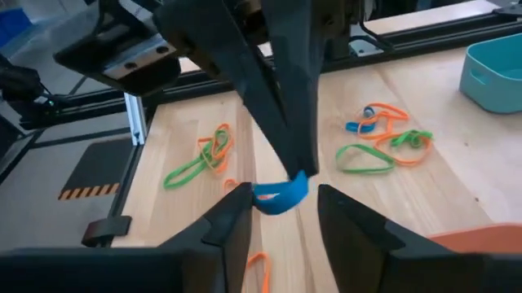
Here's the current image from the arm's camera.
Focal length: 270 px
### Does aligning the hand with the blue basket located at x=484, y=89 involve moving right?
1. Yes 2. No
1

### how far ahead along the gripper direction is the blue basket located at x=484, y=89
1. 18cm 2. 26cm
2

